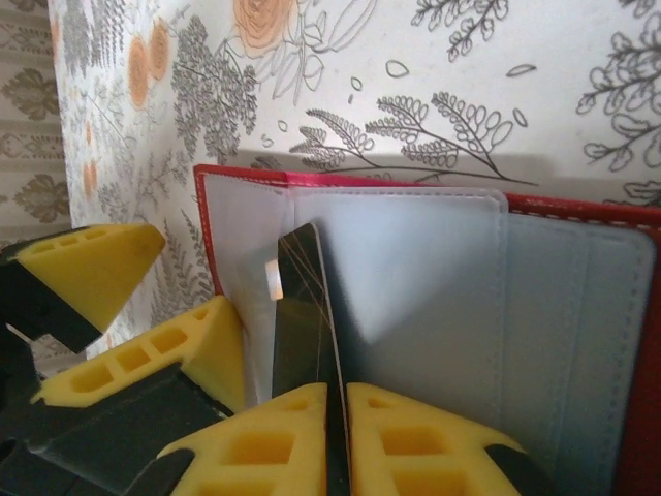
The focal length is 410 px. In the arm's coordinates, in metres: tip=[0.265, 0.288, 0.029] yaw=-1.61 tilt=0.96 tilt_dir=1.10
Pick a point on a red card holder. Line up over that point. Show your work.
Red card holder: pixel (638, 462)
Spot straight below the gripper: (386, 383)
Offset right in the image ≈ 0.055 m
Offset up in the image ≈ 0.006 m (measured in the arm's xy plane; from this camera angle, the point appears below the landing spot)
Image right, in the arm's axes = (cos(yaw), sin(yaw)) = (cos(-1.61), sin(-1.61)) = (-0.039, -0.999)
Image up, in the arm's axes = (-sin(yaw), cos(yaw)) = (0.999, -0.039)
Move = offset right · image right + offset up · image up = 0.055 · (-0.039, -0.999) + 0.006 · (0.999, -0.039) = (0.004, -0.055) m
New position = tip + move = (0.265, 0.288) + (0.004, -0.055) = (0.269, 0.233) m
Length of the move = √(0.004² + (-0.055)²) = 0.055 m
Lined up already (within 0.02 m)? 0.055 ≥ 0.02, so no
